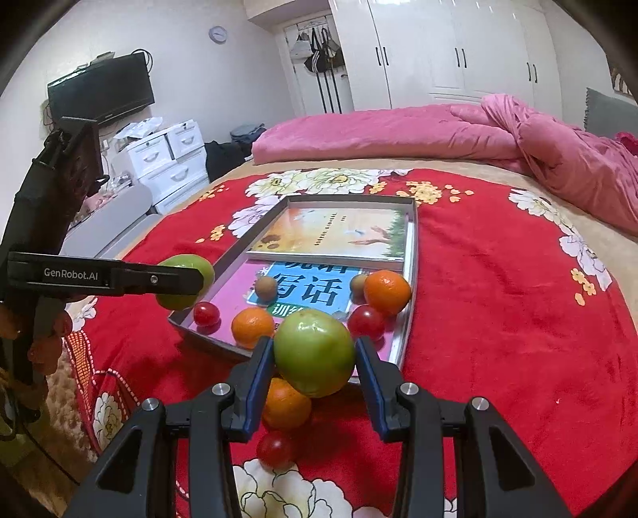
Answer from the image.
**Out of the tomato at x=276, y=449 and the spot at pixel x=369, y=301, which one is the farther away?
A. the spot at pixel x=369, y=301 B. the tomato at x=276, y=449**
A.

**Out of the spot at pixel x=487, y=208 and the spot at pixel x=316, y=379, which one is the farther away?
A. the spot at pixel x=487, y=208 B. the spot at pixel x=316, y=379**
A.

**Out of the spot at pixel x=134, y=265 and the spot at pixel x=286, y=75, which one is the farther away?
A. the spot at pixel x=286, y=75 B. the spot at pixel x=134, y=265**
A.

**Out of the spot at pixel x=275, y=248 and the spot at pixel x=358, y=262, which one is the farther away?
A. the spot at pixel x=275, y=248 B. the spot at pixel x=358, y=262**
A.

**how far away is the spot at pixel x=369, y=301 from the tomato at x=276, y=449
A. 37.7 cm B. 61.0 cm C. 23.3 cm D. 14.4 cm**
D.

